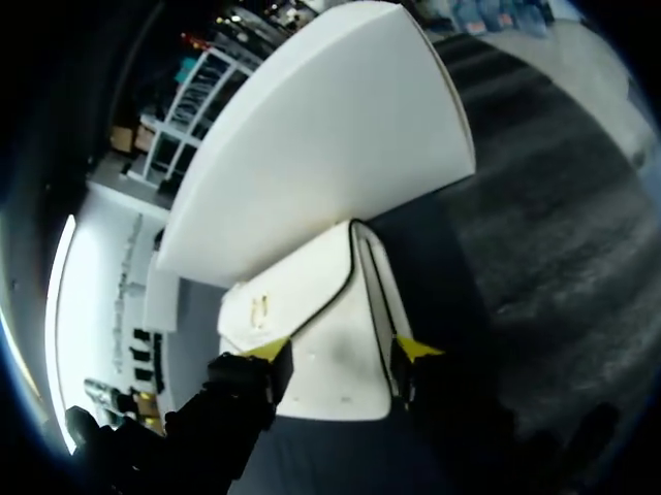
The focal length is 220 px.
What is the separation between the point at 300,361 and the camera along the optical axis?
0.13 metres

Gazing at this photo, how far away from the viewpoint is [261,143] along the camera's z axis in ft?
0.39

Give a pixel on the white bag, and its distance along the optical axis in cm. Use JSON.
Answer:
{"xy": [309, 339], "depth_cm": 13.0}

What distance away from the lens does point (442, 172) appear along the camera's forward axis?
6.18 inches

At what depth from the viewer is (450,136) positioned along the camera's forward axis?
12.5 centimetres

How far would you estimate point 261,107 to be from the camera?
9.8 centimetres

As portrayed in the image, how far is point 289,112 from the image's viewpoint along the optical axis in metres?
0.10

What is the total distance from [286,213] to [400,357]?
150mm

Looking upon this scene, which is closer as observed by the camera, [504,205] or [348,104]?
[348,104]

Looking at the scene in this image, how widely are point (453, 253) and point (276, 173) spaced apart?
142 mm

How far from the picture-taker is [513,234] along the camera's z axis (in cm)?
12.0

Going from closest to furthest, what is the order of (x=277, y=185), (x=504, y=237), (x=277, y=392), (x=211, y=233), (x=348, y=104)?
(x=277, y=392), (x=348, y=104), (x=504, y=237), (x=277, y=185), (x=211, y=233)

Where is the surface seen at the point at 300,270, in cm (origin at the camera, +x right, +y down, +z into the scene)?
(-2.9, 1.0, 15.3)

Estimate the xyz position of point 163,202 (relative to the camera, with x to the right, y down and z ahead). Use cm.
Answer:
(-257.9, -77.9, 234.8)

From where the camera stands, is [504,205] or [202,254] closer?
[504,205]

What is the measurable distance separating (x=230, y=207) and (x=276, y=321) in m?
0.10

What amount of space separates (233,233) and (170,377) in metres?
1.00

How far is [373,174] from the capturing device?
0.16 meters
